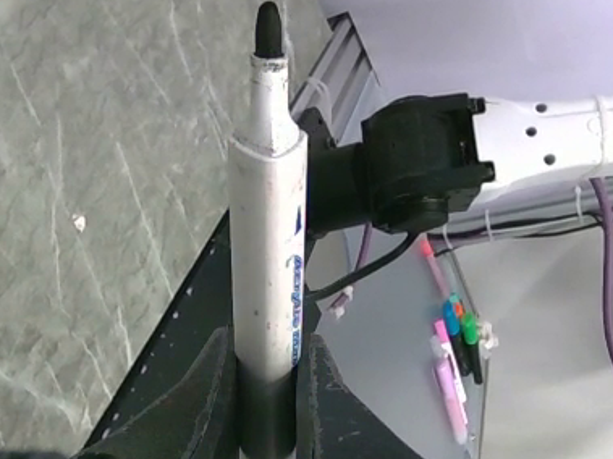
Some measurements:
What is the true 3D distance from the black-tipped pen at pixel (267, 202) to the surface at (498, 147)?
Roughly 344 millimetres.
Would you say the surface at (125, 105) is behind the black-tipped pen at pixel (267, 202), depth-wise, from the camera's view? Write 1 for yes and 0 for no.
1
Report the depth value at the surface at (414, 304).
It's about 726 millimetres away.
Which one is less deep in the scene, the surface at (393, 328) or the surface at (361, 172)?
The surface at (361, 172).
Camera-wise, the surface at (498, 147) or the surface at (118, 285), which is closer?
The surface at (118, 285) is the nearer one.
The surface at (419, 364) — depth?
700 millimetres or so.
